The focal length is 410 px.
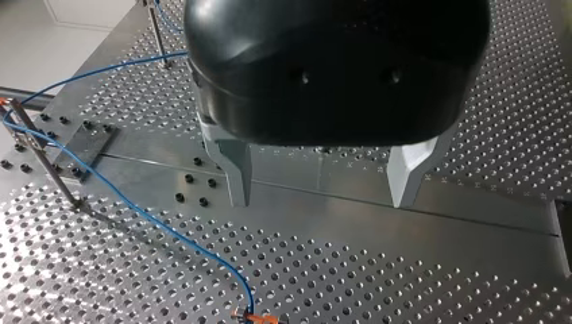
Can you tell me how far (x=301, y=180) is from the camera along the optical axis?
1.711ft

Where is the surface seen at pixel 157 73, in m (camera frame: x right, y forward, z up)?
(-0.210, 0.655, 0.155)

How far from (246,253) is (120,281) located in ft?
0.442

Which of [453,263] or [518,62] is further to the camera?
[518,62]

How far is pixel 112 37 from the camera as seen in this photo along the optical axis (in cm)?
71.6

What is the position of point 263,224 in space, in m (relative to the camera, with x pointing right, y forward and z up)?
(-0.030, 0.481, -0.063)

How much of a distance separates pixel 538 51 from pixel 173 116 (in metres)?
0.608

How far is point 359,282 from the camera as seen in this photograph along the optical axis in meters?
0.437

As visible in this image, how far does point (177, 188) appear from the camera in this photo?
514mm

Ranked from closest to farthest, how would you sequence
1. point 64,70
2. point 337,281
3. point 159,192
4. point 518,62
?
1. point 337,281
2. point 159,192
3. point 518,62
4. point 64,70

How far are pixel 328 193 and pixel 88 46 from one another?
173.0 cm

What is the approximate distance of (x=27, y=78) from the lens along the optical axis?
1.708 meters

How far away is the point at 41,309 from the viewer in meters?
0.417

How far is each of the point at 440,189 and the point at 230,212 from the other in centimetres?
26.2

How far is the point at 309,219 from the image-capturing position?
0.486 meters

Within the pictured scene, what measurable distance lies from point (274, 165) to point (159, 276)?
195 mm

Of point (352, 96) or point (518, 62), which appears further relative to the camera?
point (518, 62)

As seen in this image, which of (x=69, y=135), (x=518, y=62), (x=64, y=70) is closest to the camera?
(x=69, y=135)

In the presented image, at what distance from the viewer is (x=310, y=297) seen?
427mm

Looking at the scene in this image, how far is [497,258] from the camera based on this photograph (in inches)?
17.98

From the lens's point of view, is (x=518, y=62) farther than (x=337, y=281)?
Yes

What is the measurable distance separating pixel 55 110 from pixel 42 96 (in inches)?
3.61

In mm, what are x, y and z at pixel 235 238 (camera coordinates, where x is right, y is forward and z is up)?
(-62, 470, -77)
